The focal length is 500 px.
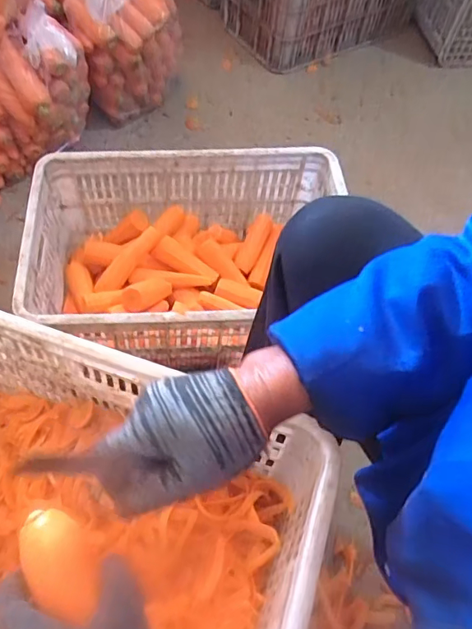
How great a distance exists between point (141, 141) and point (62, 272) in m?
0.630

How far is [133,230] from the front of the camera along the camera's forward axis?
0.986 metres

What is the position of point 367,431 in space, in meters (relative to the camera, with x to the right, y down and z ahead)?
(0.099, 0.092, 0.396)

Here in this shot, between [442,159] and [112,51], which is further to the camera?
[442,159]

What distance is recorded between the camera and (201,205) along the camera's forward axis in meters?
0.990

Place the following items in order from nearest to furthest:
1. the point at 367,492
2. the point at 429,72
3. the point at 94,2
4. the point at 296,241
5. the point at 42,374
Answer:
the point at 367,492 < the point at 296,241 < the point at 42,374 < the point at 94,2 < the point at 429,72

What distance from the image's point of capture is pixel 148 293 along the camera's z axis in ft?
2.797

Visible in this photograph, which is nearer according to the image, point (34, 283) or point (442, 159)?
point (34, 283)

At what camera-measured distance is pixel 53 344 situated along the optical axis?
0.610m

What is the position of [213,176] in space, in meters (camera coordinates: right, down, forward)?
(-0.049, -0.249, 0.927)

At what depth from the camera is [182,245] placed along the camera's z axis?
3.036 ft

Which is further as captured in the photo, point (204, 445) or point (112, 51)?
point (112, 51)

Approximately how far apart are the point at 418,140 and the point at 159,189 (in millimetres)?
911

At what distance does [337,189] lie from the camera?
0.900 meters

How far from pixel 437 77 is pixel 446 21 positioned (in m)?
0.165

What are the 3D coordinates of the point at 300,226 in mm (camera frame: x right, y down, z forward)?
(57, -82, 491)

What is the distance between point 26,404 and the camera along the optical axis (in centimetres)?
77.3

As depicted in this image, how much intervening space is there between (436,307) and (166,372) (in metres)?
0.331

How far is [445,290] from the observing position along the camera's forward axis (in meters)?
0.362

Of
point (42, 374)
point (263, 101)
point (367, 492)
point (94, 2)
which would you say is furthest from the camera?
point (263, 101)

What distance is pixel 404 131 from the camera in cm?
151.6

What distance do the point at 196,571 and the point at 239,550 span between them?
67 millimetres

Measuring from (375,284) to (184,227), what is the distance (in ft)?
2.121
